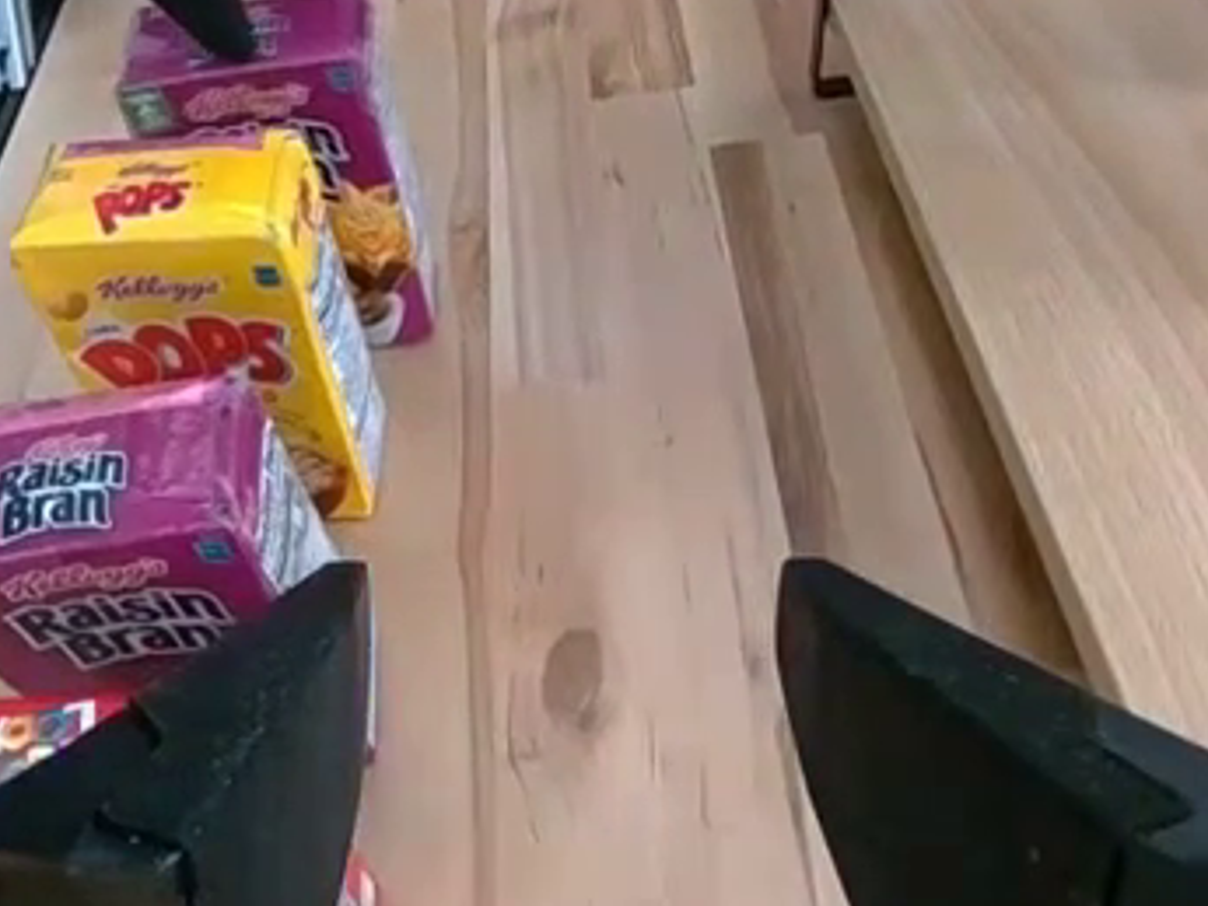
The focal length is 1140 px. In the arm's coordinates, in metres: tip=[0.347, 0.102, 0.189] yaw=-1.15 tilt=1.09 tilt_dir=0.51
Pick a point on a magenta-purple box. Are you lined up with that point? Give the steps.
Magenta-purple box: pixel (120, 529)
Going straight down, the gripper lands: below the picture
Error right in the picture ≈ -0.094 m
Error up in the picture ≈ 0.071 m
Picture right, in the arm's axes = (cos(yaw), sin(yaw)) = (cos(-1.15), sin(-1.15)) = (0.408, -0.913)
Picture up, in the arm's axes = (-sin(yaw), cos(yaw)) = (0.913, 0.408)
Move = error right × picture right + error up × picture up = -0.094 × (0.408, -0.913) + 0.071 × (0.913, 0.408) = (0.026, 0.115) m
Target = tip + move = (0.347, 0.102) + (0.026, 0.115) = (0.373, 0.217) m
Length of the move = √(0.026² + 0.115²) = 0.118 m
Lined up (within 0.02 m)? 0.118 ≥ 0.02, so no
